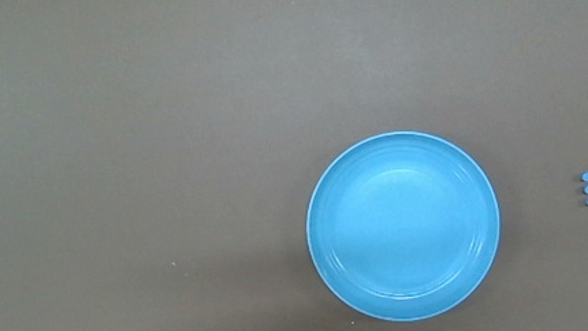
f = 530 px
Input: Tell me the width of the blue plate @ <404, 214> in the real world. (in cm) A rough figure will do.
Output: roughly 19 cm
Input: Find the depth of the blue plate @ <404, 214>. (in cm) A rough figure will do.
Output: roughly 56 cm
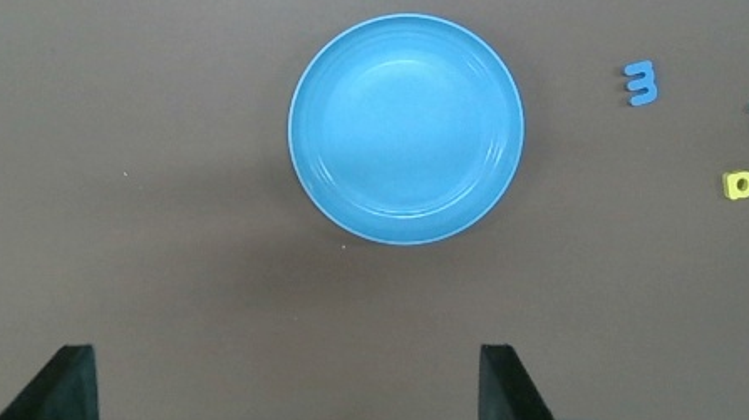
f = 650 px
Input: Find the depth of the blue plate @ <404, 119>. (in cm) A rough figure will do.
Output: roughly 56 cm
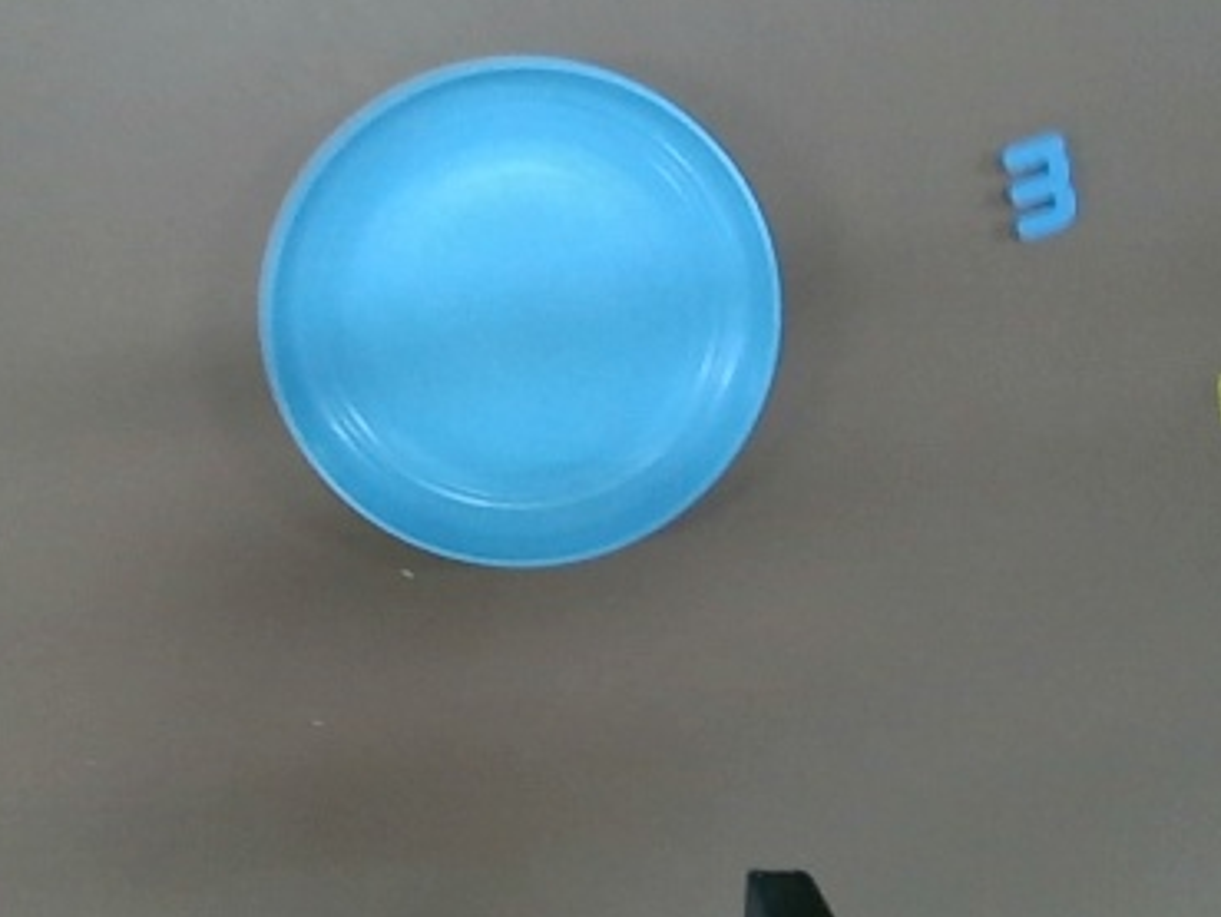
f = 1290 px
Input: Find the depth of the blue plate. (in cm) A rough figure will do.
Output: roughly 51 cm
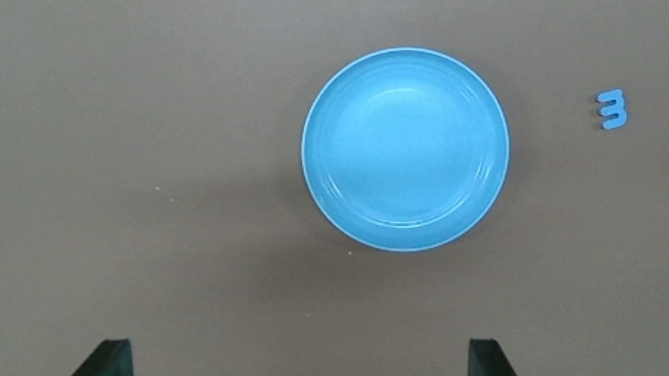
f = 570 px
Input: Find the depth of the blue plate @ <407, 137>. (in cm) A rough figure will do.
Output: roughly 56 cm
